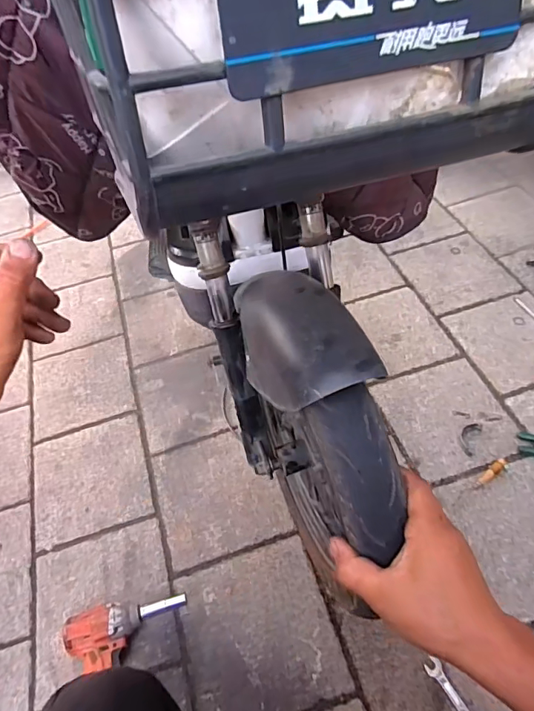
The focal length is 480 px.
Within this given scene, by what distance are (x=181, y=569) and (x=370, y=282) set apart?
831 mm

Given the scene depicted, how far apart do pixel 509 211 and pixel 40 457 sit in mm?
1422

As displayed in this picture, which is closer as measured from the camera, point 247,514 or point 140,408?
point 247,514

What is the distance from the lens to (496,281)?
1.282 meters

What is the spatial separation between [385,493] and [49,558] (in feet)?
2.508

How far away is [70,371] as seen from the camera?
119.7 centimetres

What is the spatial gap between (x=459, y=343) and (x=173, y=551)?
789 mm

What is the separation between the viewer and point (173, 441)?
105.0cm

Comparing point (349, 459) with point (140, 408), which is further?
point (140, 408)

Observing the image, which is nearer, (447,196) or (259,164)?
(259,164)

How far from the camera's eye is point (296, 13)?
199 mm

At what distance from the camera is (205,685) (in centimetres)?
78.6

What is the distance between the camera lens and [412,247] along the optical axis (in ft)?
4.503

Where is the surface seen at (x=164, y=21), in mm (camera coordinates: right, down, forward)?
(-45, -144, 196)

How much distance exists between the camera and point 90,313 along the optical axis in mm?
1299

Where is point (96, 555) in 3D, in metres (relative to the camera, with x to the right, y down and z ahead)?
(-0.328, 0.377, 0.918)

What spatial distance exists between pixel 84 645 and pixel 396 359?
838 mm

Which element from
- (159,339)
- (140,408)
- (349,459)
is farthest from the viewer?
(159,339)

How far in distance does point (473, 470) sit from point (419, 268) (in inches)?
23.11

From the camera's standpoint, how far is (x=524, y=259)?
128.9 centimetres

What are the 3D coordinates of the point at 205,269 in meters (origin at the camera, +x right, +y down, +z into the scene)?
(-0.067, -0.092, 0.499)

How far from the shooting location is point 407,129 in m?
0.248

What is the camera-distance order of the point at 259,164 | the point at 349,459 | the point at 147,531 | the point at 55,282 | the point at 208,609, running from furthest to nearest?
the point at 55,282, the point at 147,531, the point at 208,609, the point at 349,459, the point at 259,164
